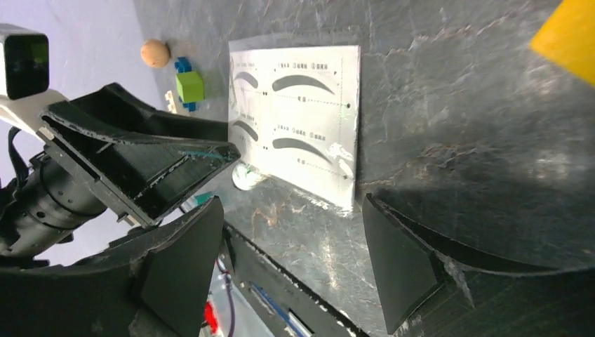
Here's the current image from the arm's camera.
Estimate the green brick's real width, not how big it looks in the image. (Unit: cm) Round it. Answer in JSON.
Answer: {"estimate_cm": 3}
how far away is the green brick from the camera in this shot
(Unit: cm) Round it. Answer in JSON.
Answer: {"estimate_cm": 34}
